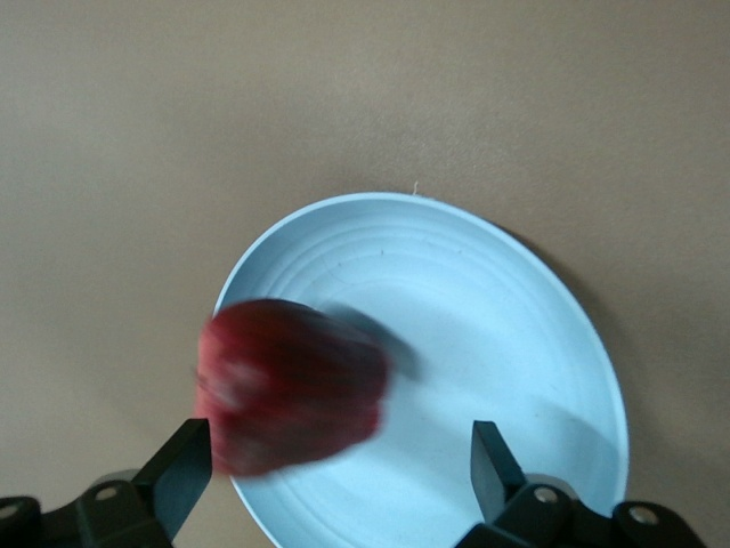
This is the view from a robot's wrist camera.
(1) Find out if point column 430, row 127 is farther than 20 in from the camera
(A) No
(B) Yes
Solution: (A) No
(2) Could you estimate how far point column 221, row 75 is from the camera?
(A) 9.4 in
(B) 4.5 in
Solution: (A) 9.4 in
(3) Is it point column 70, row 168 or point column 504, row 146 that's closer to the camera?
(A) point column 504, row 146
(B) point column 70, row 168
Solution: (A) point column 504, row 146
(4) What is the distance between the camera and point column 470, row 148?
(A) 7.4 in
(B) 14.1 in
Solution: (A) 7.4 in
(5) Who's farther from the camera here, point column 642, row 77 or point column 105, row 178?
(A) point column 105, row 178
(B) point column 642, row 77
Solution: (A) point column 105, row 178
